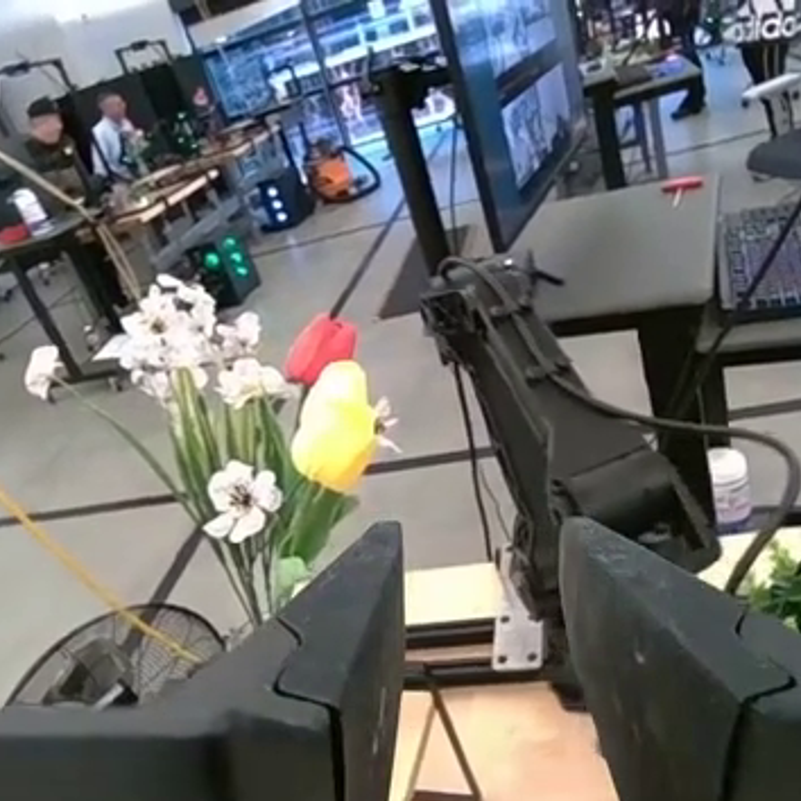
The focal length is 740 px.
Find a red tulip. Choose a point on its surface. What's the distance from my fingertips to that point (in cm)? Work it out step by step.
Where the fingertips would meet: pixel (476, 542), depth ≈ 11.0 cm
Red tulip: pixel (324, 342), depth ≈ 42.1 cm
Ahead = object depth − fingertip depth = 42.1 − 11.0 = 31.1 cm
Right of the fingertips ≈ -5.8 cm
Down from the fingertips ≈ -6.0 cm
Total distance = √(ahead² + right² + down²) = √(31.1² + (-5.8)² + (-6.0)²) = 32.2 cm
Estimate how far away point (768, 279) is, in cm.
115.2
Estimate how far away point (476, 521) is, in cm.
234.2
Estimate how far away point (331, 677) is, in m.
0.061
